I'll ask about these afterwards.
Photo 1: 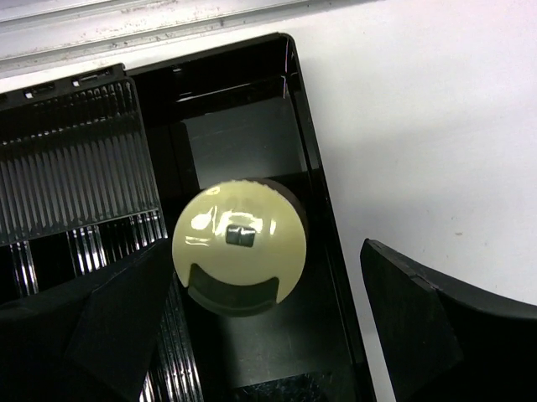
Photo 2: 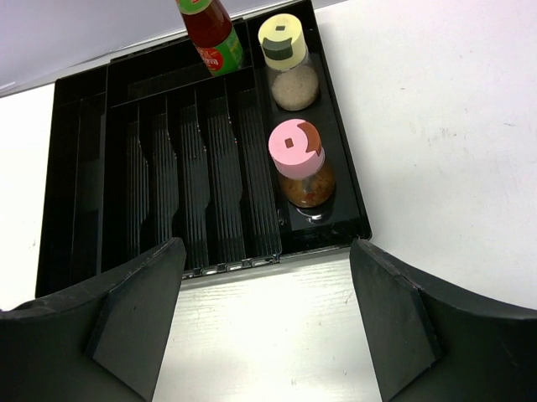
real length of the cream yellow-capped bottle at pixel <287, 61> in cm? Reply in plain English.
Maybe 11.2 cm.
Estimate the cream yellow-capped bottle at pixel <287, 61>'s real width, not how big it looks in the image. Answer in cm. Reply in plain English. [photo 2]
Maybe 4.7 cm.
